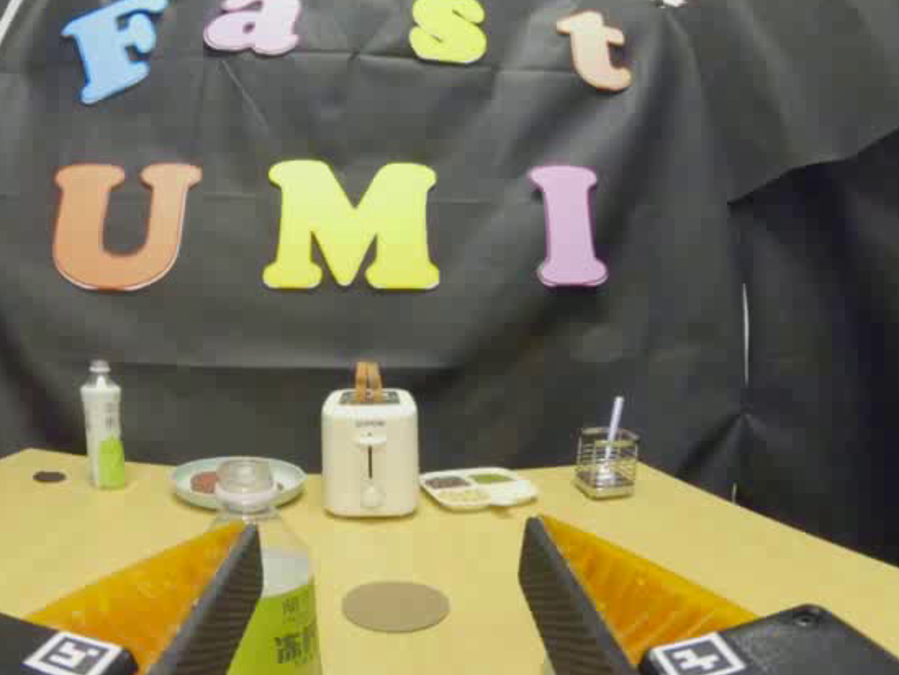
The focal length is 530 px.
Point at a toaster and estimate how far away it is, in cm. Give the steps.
Pixel: (367, 413)
Endpoints: (321, 440), (416, 440)
Size in the image = 416 - 321 = 95 px
True size ≈ 11.7 cm
Depth = focal length * true size / size in the image = 530 * 11.7 / 95 = 65.3 cm
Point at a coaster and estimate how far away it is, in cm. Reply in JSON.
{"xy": [390, 607], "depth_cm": 38.7}
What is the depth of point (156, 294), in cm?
89.7
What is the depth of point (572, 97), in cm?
106.2
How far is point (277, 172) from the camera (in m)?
0.980
